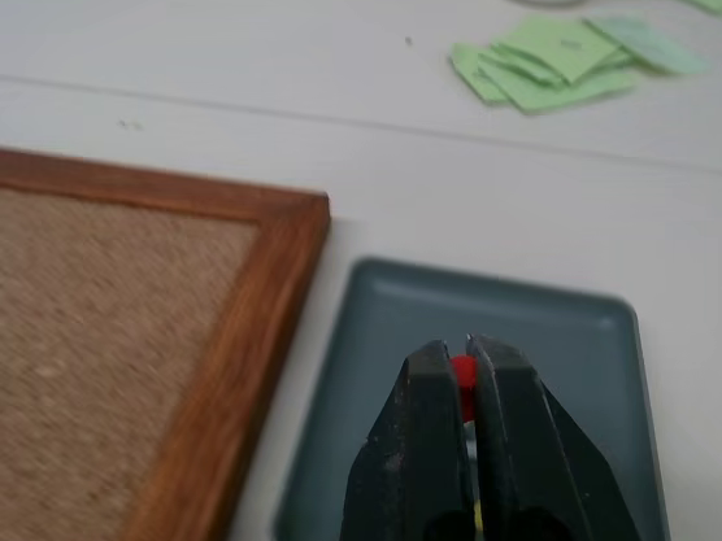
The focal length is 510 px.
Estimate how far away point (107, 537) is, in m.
0.11
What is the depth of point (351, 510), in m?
0.06
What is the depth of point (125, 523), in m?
0.11
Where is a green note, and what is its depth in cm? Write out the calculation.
Position in the image: (656, 49)
Endpoints: (605, 18), (693, 73)
Size in pixels = √((693 − 605)² + (73 − 18)²) = 104 px
True size ≈ 6.5 cm
Depth = focal length × true size / size in pixels = 510 × 6.5 / 104 = 31.9 cm
